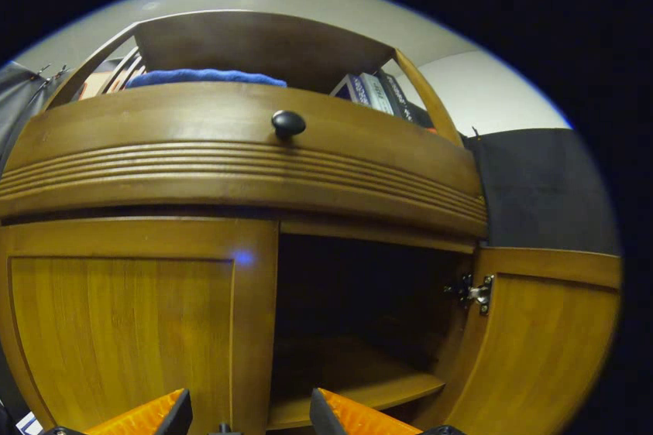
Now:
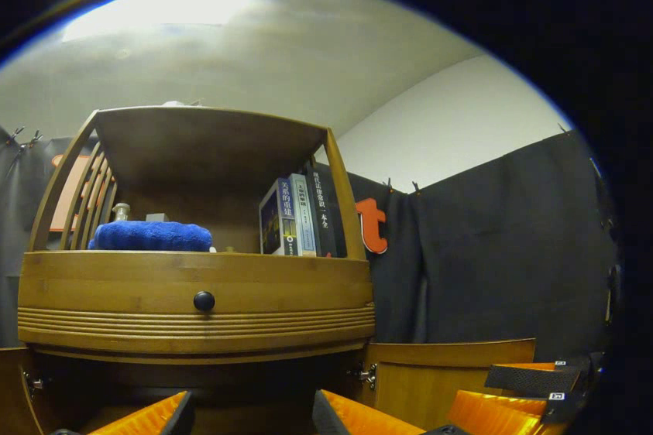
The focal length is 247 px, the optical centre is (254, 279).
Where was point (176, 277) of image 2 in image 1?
[241, 103]
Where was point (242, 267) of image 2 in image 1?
[335, 107]
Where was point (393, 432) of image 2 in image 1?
on the gripper
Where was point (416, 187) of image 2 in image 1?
[476, 132]
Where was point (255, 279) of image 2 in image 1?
[355, 120]
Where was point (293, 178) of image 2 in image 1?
[366, 76]
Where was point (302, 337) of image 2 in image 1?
[421, 210]
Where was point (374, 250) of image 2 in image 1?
hidden
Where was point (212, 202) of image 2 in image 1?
hidden
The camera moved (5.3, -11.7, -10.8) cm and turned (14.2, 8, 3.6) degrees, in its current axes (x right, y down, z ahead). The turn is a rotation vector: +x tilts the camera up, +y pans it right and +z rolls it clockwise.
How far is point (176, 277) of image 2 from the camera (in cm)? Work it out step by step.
Match in image 1: (241, 103)
Lens distortion: too large to triangulate
Depth ≈ 29.3 cm
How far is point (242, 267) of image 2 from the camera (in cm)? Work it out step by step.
Match in image 1: (335, 107)
Lens distortion: too large to triangulate
Depth ≈ 31.5 cm
